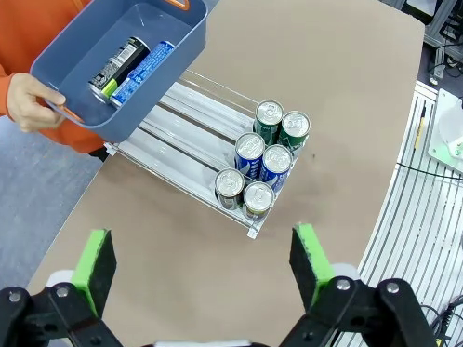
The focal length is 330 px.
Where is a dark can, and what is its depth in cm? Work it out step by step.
Position in the image: (230, 182)
Edge pixels: (215, 189), (243, 189)
Apparent size = 243 - 215 = 28 px
True size ~ 4.8 cm
Distance from the camera = focal length * true size / apparent size = 330 * 4.8 / 28 = 56.6 cm
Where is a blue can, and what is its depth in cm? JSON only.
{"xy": [277, 163], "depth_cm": 55.9}
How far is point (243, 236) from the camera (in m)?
0.647
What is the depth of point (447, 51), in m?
1.697
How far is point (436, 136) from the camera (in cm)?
81.1
